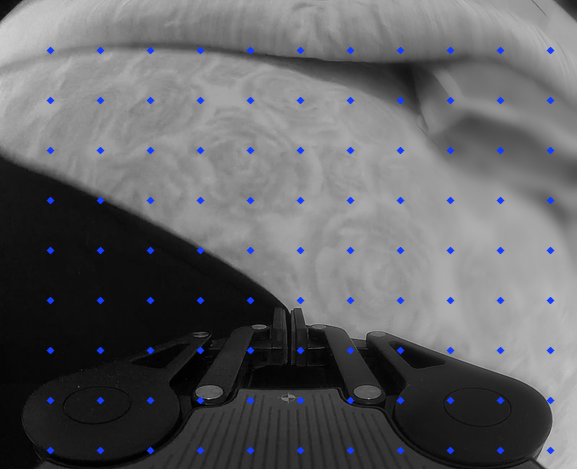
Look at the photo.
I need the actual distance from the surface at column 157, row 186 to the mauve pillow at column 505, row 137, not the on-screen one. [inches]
about 18.4 in
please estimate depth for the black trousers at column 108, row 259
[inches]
about 5.5 in
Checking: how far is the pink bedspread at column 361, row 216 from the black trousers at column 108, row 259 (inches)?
about 7.8 in
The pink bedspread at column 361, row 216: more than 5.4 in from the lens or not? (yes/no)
yes
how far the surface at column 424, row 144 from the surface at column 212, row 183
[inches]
about 11.5 in
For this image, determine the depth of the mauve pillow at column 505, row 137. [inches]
about 11.3 in
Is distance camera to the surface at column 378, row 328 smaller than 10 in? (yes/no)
yes
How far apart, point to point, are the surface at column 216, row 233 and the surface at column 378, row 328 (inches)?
about 5.3 in
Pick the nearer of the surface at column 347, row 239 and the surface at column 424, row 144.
the surface at column 347, row 239
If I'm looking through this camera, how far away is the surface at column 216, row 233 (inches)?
about 7.4 in
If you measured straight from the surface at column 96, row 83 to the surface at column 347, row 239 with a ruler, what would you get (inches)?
about 15.3 in
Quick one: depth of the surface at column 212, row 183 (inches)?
about 8.2 in
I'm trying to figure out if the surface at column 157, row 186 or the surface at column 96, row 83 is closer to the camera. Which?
the surface at column 157, row 186
